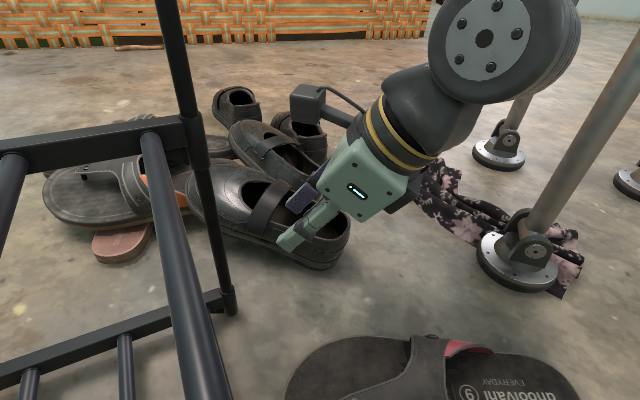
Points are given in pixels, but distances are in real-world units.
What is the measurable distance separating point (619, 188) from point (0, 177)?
2.721 feet

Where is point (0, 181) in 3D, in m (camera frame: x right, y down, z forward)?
(-0.162, -0.009, 0.167)

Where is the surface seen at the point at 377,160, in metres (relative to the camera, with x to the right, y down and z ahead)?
(0.042, -0.029, 0.241)

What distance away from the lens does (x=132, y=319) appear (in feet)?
1.049

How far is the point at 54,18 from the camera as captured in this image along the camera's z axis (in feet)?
3.525

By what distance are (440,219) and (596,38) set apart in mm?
1900

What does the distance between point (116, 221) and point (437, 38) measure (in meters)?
0.429

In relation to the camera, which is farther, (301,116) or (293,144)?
(293,144)

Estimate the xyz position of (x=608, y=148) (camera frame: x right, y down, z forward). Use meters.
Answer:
(0.643, -0.115, 0.735)

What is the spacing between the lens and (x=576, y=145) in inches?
13.14

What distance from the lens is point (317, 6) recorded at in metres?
1.288

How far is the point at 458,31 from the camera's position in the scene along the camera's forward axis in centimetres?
17.9

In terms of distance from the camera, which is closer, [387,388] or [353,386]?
[387,388]

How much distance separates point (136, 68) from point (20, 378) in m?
0.961

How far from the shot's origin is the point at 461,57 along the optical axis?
0.181 m

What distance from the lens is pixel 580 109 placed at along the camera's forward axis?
2.987 feet

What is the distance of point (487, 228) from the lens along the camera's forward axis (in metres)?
0.475

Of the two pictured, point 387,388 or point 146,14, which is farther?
point 146,14

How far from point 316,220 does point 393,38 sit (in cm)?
140.3

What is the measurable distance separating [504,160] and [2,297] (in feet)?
2.558

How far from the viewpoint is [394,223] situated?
0.506 m

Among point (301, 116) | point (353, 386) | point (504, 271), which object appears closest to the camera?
point (301, 116)

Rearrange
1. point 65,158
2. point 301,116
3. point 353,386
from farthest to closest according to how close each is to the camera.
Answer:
point 353,386, point 301,116, point 65,158
